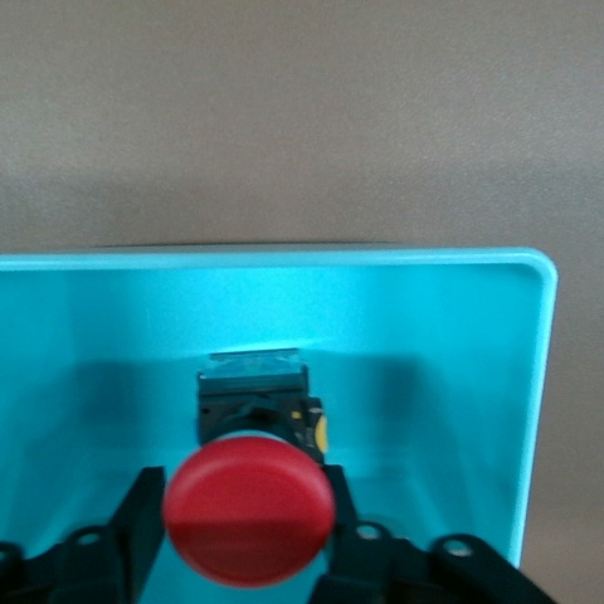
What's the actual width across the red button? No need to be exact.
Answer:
approx. 38 millimeters
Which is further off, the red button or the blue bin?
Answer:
the blue bin
